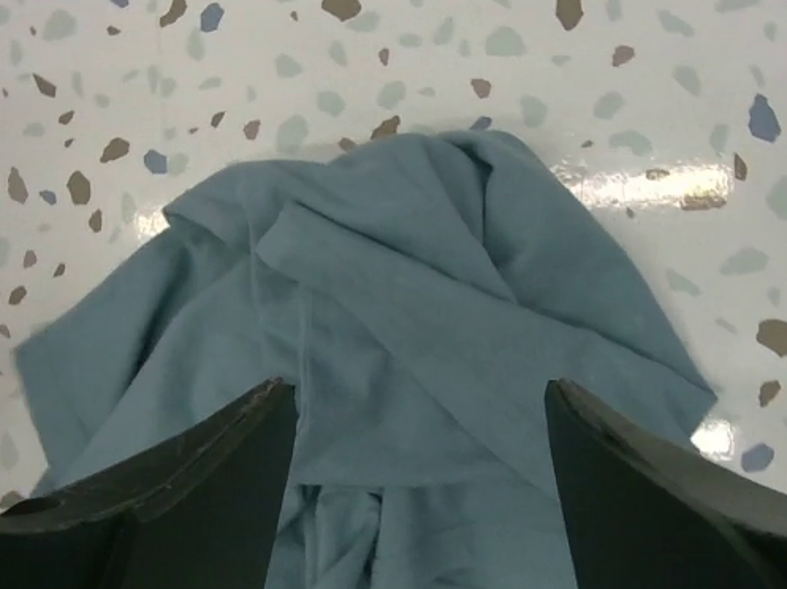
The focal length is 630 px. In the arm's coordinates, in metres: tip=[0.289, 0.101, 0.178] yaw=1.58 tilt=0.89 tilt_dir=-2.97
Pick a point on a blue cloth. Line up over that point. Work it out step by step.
Blue cloth: pixel (418, 277)
Spot straight below the gripper: (476, 360)
Offset right in the image ≈ -0.022 m
Offset up in the image ≈ 0.034 m
Image right, in the arm's axes = (cos(yaw), sin(yaw)) = (cos(1.58), sin(1.58)) = (-0.009, 1.000)
Image up, in the arm's axes = (-sin(yaw), cos(yaw)) = (-1.000, -0.009)
Move = offset right × image right + offset up × image up = -0.022 × (-0.009, 1.000) + 0.034 × (-1.000, -0.009) = (-0.034, -0.022) m
Goal = tip + move = (0.289, 0.101) + (-0.034, -0.022) = (0.255, 0.079) m
Distance to move = √((-0.034)² + (-0.022)²) = 0.040 m
Lined up before moving (within 0.02 m)? 0.040 ≥ 0.02, so no
